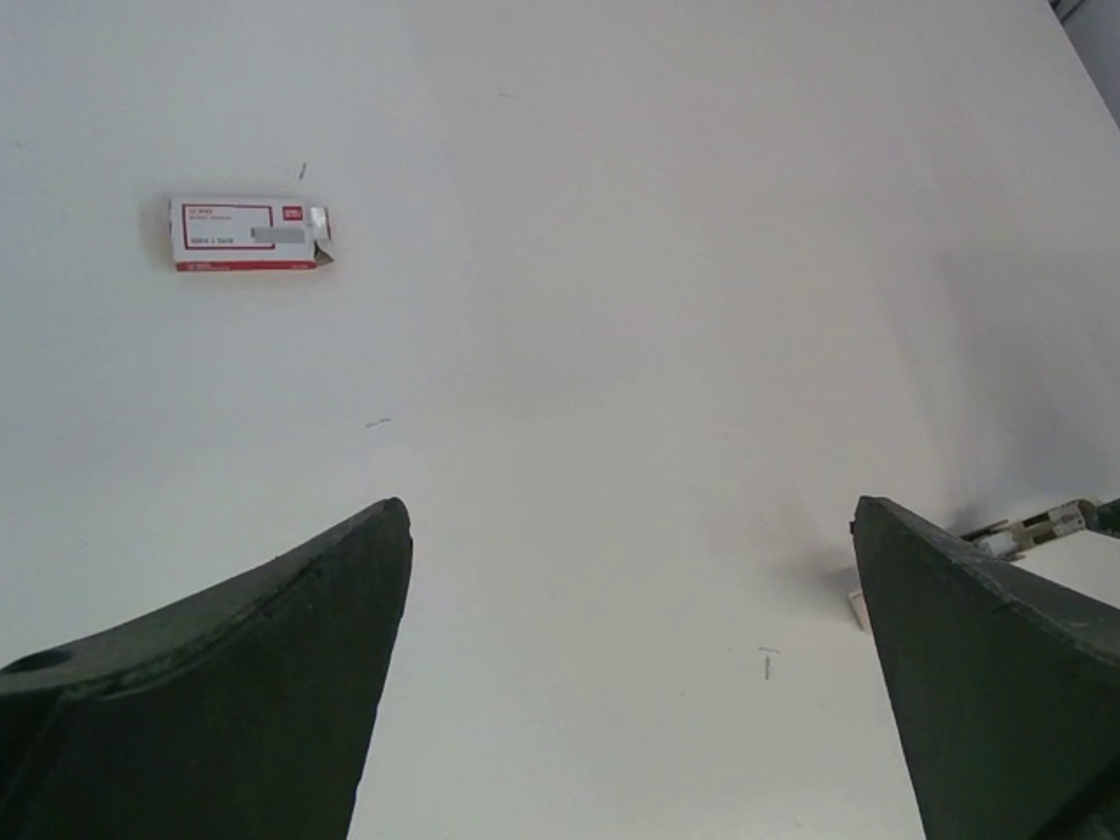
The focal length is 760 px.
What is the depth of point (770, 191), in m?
0.565
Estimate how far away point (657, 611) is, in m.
0.418
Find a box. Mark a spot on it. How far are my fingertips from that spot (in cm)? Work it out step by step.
Where the fingertips would meet: at (632, 514), depth ≈ 14.9 cm
Box: at (237, 235), depth ≈ 39.5 cm
Forward = object depth - fingertip depth = 39.5 - 14.9 = 24.6 cm
Right of the fingertips ≈ -21.2 cm
Down from the fingertips ≈ -11.8 cm
Straight-line distance = sqrt(forward^2 + right^2 + down^2) = sqrt(24.6^2 + (-21.2)^2 + (-11.8)^2) = 34.6 cm
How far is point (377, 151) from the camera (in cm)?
46.0
